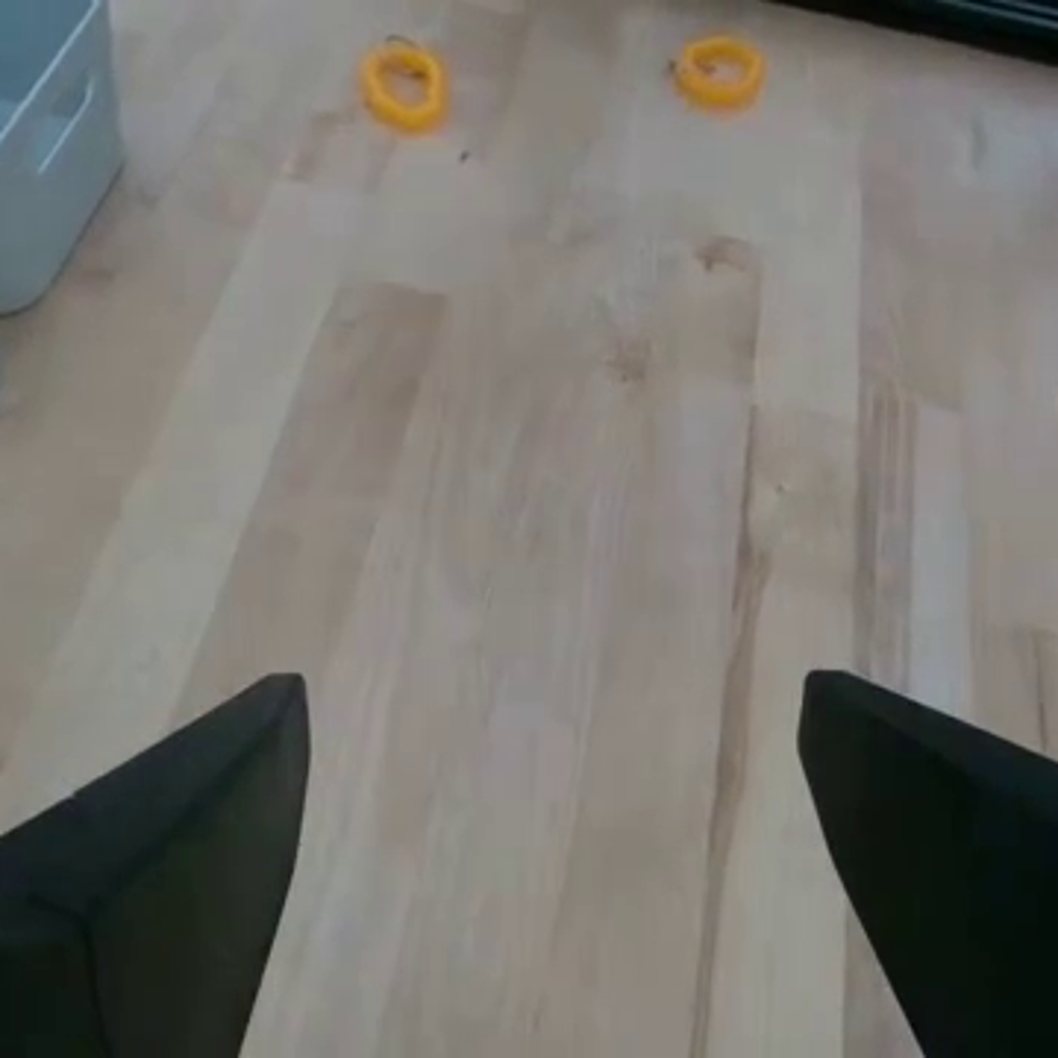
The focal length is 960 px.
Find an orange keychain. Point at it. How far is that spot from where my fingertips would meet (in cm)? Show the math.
Where the fingertips would meet: at (545, 705), depth ≈ 11.0 cm
Orange keychain: at (401, 57), depth ≈ 49.1 cm
Ahead = object depth − fingertip depth = 49.1 − 11.0 = 38.1 cm
Right of the fingertips ≈ -3.9 cm
Down from the fingertips ≈ -26.9 cm
Total distance = √(ahead² + right² + down²) = √(38.1² + (-3.9)² + (-26.9)²) = 46.8 cm
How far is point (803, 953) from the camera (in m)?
0.302
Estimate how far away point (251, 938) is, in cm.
8.6
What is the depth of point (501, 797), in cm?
31.8
